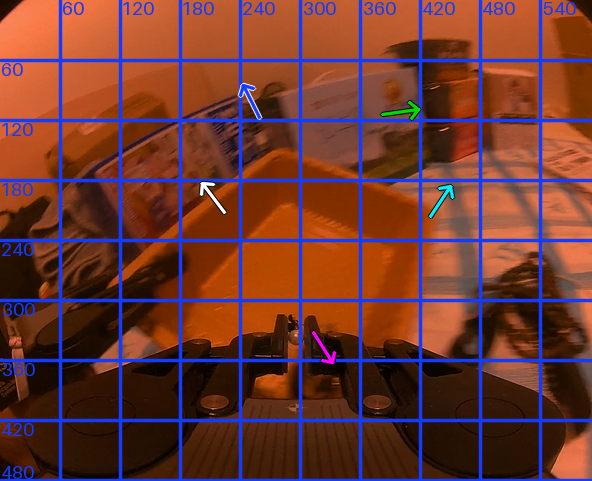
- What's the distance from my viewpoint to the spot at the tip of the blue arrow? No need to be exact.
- Roughly 116 centimeters.
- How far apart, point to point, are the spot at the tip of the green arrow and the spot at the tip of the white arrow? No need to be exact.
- The distance is about 39 centimeters.
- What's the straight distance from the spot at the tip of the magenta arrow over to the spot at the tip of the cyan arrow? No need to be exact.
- 42 centimeters or so.
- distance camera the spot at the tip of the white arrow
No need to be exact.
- Roughly 35 centimeters.
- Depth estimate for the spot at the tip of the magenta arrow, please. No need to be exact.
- That's 9 centimeters.
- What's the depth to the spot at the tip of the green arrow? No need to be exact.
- I'd estimate 41 centimeters.
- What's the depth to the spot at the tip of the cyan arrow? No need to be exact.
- 40 centimeters or so.
